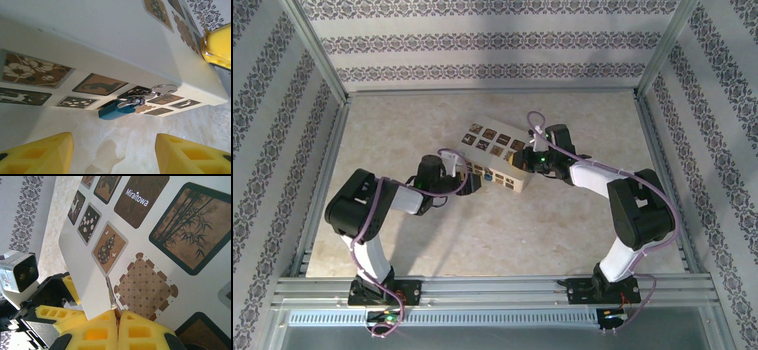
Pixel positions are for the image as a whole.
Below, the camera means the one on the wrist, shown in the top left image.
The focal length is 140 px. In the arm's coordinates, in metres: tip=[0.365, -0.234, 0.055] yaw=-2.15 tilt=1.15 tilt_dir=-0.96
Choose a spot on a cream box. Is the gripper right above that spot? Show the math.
Cream box: at (108, 32)
Where the gripper would land: (83, 148)
Offset right in the picture ≈ -0.039 m (as if seen from straight overhead; perspective puts the point's pixel right of the landing spot)
Offset up in the picture ≈ 0.032 m
Picture right, in the arm's axes = (cos(yaw), sin(yaw)) = (cos(-2.15), sin(-2.15)) = (-0.547, -0.837)
Picture up, in the arm's axes = (-sin(yaw), cos(yaw)) = (0.837, -0.547)
Move = offset right × picture right + offset up × picture up = -0.039 × (-0.547, -0.837) + 0.032 × (0.837, -0.547) = (0.048, 0.015) m
New position = tip + move = (0.365, -0.234) + (0.048, 0.015) = (0.413, -0.219) m
Distance to move = √(0.048² + 0.015²) = 0.050 m
Lined up (within 0.02 m)? 0.050 ≥ 0.02, so no
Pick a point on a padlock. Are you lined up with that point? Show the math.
Padlock: at (114, 111)
Where the gripper would land: (83, 148)
Offset right in the picture ≈ 0.010 m
Offset up in the picture ≈ 0.026 m
Picture right, in the arm's axes = (cos(yaw), sin(yaw)) = (cos(-2.15), sin(-2.15)) = (-0.547, -0.837)
Picture up, in the arm's axes = (-sin(yaw), cos(yaw)) = (0.837, -0.547)
Move = offset right × picture right + offset up × picture up = 0.010 × (-0.547, -0.837) + 0.026 × (0.837, -0.547) = (0.016, -0.023) m
New position = tip + move = (0.365, -0.234) + (0.016, -0.023) = (0.381, -0.257) m
Distance to move = √(0.016² + (-0.023)²) = 0.028 m
Lined up (within 0.02 m)? 0.028 ≥ 0.02, so no
